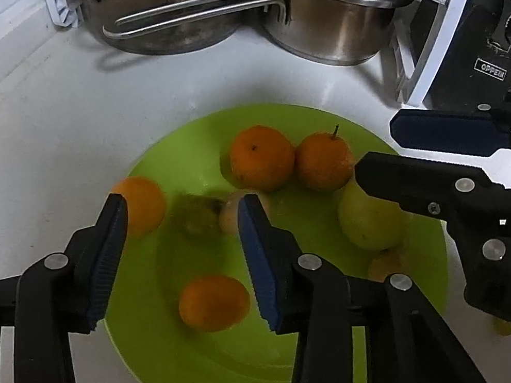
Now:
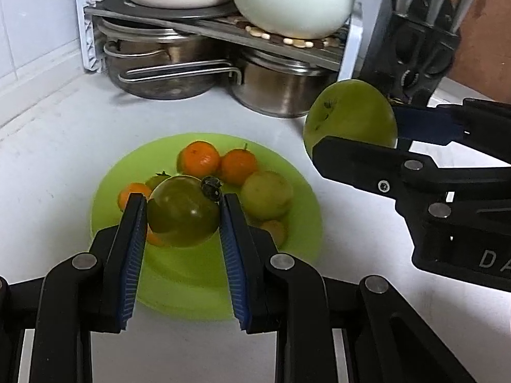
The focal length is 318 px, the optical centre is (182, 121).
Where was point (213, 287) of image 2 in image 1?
hidden
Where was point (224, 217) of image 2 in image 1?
on the gripper
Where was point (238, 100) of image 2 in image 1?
[278, 43]
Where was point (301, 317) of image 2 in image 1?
on the gripper
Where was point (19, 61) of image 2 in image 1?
out of view
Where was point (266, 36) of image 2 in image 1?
out of view
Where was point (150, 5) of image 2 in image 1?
out of view
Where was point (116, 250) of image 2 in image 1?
on the gripper
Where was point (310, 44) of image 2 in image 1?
out of view
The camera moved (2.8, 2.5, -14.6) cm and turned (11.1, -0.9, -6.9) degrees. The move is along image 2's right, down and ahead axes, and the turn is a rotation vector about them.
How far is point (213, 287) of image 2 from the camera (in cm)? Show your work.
Match in image 1: hidden, so can't triangulate
Estimated depth: about 23.2 cm
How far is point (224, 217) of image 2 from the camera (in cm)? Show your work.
Match in image 1: it moves with the camera, so can't triangulate
Estimated depth: about 10.9 cm
